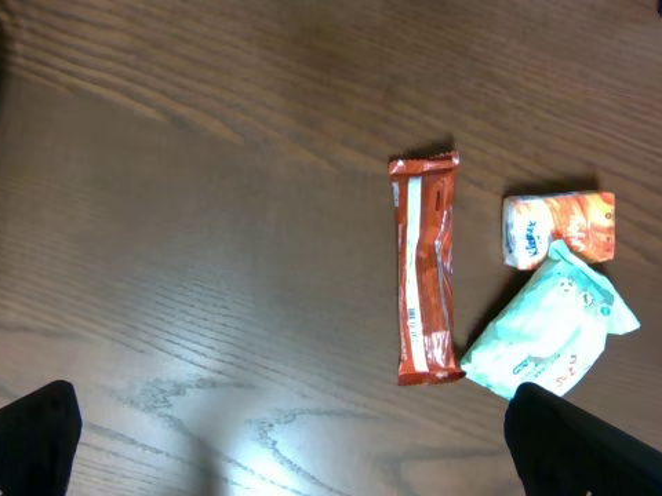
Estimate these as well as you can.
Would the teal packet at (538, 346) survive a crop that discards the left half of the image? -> Yes
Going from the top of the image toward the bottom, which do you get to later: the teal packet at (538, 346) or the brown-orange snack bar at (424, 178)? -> The teal packet
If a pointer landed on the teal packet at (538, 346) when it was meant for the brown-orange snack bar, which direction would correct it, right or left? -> Left
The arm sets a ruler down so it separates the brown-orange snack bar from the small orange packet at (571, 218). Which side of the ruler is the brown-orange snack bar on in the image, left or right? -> Left
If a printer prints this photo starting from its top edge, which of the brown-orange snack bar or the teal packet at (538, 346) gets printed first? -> The brown-orange snack bar
